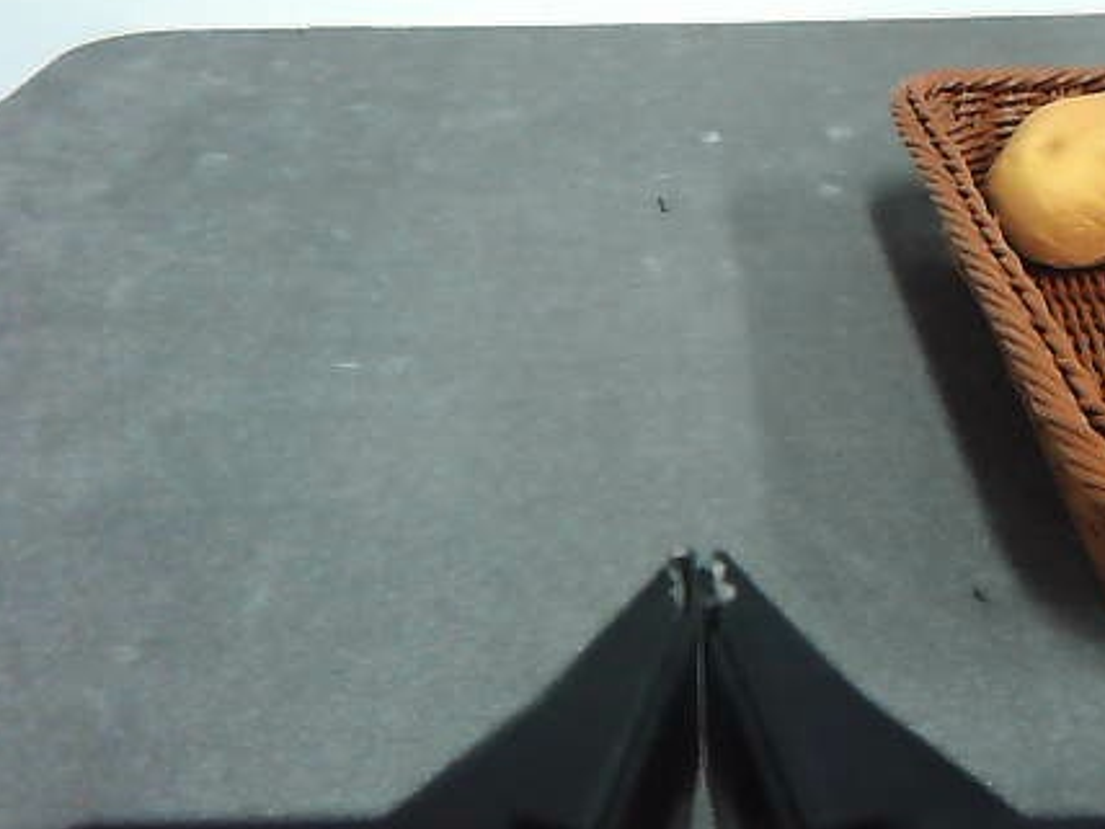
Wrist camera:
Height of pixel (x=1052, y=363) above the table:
64 mm
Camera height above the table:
214 mm
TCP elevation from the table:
121 mm
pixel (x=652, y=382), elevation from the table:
0 mm
